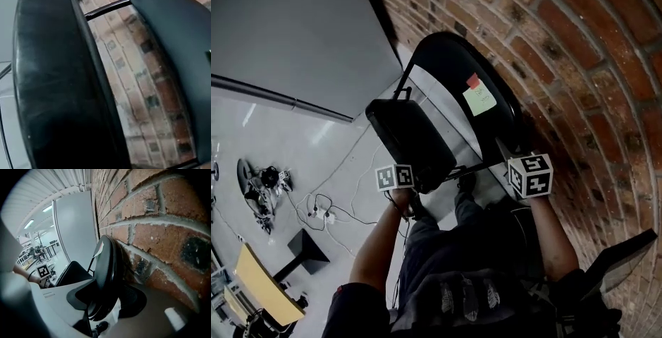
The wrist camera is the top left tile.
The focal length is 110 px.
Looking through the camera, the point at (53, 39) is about 9.0 cm away.
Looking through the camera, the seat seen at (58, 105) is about 7.3 cm away.
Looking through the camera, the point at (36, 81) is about 7.5 cm away.
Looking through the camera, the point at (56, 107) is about 7.2 cm away.
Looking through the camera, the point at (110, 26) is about 45.2 cm away.
